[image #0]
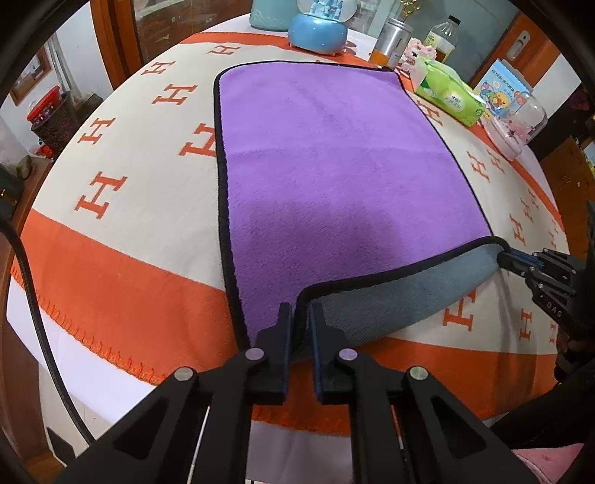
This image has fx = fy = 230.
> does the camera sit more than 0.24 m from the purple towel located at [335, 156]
No.
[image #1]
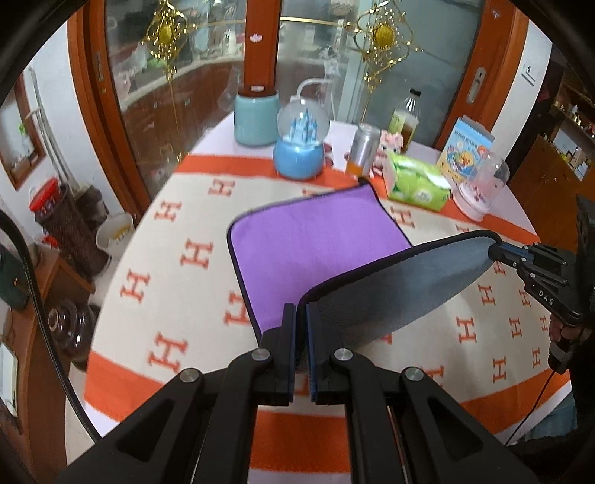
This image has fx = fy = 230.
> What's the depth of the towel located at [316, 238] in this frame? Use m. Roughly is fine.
0.35 m.
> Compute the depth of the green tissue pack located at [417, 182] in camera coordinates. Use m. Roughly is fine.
0.39 m.
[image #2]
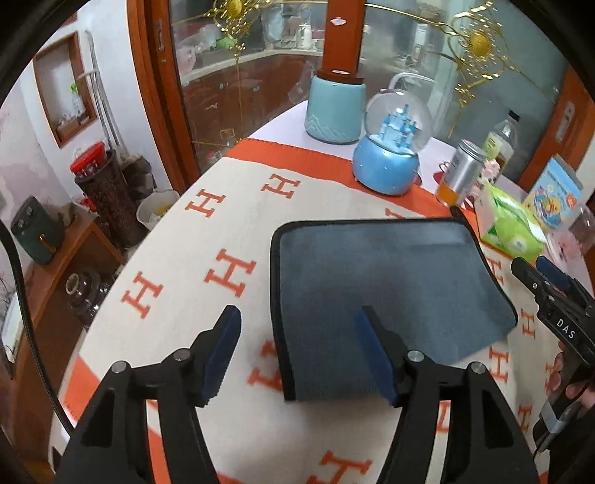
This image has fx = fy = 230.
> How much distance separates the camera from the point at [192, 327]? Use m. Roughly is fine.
0.20 m.
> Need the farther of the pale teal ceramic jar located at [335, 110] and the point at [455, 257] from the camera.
The pale teal ceramic jar located at [335, 110].
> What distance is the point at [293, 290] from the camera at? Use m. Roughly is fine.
0.21 m.
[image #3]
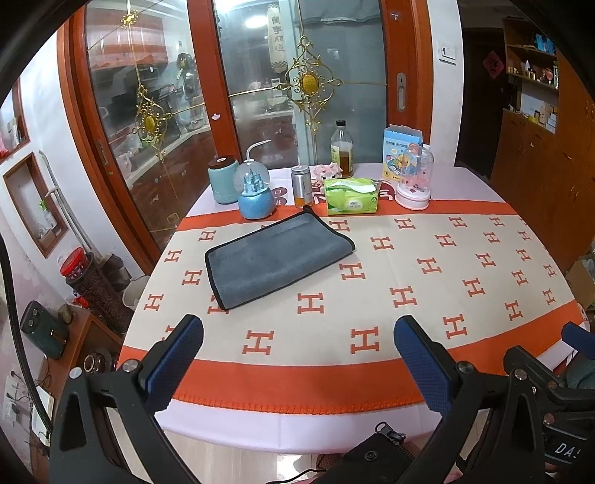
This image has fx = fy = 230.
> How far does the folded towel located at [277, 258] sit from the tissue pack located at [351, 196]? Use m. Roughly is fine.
0.25 m.
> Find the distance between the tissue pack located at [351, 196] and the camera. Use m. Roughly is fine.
0.55 m.
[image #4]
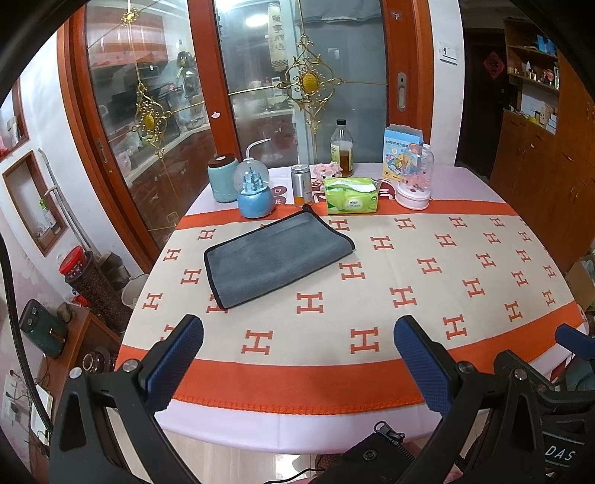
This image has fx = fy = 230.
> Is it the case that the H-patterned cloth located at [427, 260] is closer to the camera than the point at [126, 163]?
Yes.
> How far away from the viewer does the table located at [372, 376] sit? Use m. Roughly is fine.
0.29 m.
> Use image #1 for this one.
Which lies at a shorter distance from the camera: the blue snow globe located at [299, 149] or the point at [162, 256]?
The point at [162, 256].
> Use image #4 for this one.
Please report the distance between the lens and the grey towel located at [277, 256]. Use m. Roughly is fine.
0.48 m.
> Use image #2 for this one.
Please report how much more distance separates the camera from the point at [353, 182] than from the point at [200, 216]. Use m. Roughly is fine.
0.05 m.
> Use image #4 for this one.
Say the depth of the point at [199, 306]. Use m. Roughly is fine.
0.42 m.
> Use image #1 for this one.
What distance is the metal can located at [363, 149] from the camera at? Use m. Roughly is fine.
0.40 m.
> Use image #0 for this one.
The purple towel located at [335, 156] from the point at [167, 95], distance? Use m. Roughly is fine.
0.22 m.
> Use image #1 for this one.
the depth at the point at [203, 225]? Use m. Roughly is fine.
0.35 m.
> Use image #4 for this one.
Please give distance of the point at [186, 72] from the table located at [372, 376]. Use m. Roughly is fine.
1.11 m.
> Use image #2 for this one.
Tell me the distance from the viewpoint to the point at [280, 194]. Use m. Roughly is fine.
0.31 m.
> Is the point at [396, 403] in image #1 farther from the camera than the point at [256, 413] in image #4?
No.
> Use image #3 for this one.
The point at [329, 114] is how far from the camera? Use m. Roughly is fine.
0.76 m.
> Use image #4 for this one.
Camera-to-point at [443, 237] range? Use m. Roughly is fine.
0.49 m.
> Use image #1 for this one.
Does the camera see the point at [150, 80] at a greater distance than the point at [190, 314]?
Yes.
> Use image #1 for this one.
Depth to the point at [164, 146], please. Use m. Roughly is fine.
0.83 m.
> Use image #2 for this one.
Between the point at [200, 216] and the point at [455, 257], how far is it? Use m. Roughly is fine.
0.34 m.
